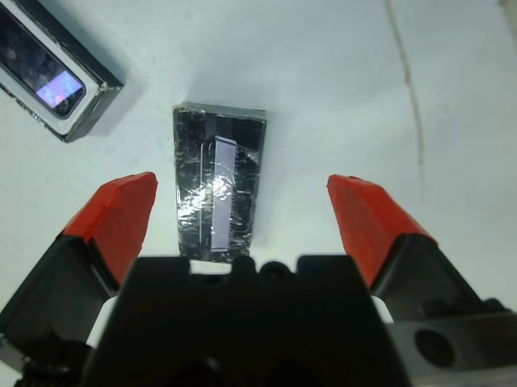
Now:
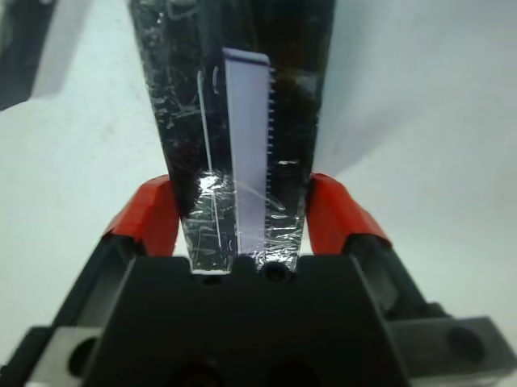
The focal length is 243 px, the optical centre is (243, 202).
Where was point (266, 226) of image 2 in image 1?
[230, 229]
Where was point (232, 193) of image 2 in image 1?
[211, 207]
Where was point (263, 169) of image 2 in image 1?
[227, 195]
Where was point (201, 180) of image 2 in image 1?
[195, 197]
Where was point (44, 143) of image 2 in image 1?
[85, 163]
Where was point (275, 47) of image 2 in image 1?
[237, 139]
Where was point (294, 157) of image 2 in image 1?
[244, 190]
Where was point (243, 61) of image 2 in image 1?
[222, 143]
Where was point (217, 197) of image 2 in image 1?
[203, 208]
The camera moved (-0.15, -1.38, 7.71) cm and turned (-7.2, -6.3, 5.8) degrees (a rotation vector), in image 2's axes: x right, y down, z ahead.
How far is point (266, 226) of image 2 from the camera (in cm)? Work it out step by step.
Match in image 1: (230, 229)
Lens distortion: small
Without the rotation = (230, 229) rotated by (7.2, 6.3, -5.8) degrees = (258, 198)
Shift in y = 198 - 226 = -28 px
Pixels from centre = 198 - 202 = -4 px
Depth = (focal length · move down - pixels from centre · move ahead) / shift = (243 · (-1.38) - (-4) · 7.71) / (-28) = (-335.34 - (-30.84)) / (-28) = -304.5 / (-28) = 10.9 cm
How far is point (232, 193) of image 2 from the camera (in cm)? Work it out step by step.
Match in image 1: (211, 207)
Lens distortion: small
Without the rotation = (211, 207) rotated by (7.2, 6.3, -5.8) degrees = (237, 178)
Shift in y = 178 - 193 = -15 px
Pixels from centre = 178 - 202 = -24 px
Depth = (focal length · move down - pixels from centre · move ahead) / shift = (243 · (-1.38) - (-24) · 7.71) / (-15) = (-335.34 - (-185.04)) / (-15) = -150.3 / (-15) = 10.0 cm
